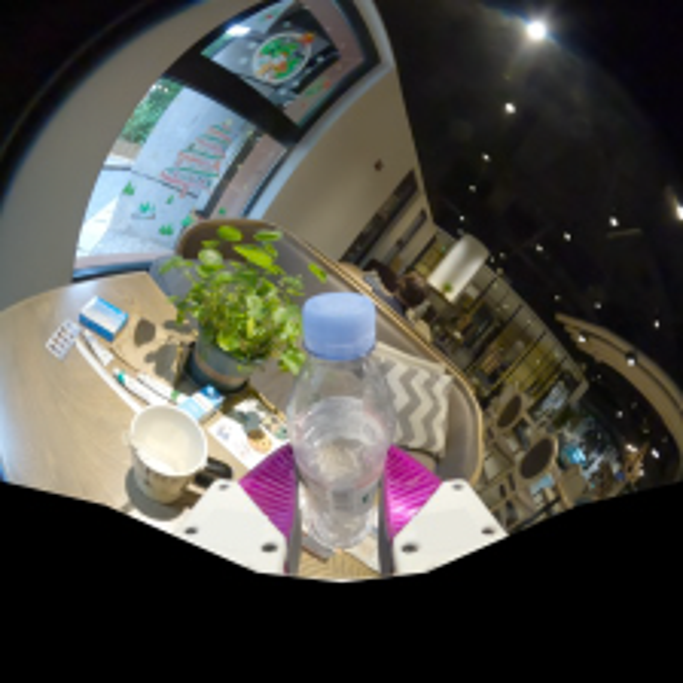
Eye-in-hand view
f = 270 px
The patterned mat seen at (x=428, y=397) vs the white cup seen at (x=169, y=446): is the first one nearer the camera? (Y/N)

N

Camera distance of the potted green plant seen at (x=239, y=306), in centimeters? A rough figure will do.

40 cm

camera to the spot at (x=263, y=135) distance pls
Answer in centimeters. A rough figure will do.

115 cm

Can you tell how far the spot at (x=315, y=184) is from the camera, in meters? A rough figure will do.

1.79 m

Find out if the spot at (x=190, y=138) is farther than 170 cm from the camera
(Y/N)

N

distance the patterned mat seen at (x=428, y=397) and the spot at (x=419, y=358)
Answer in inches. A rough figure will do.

10 in

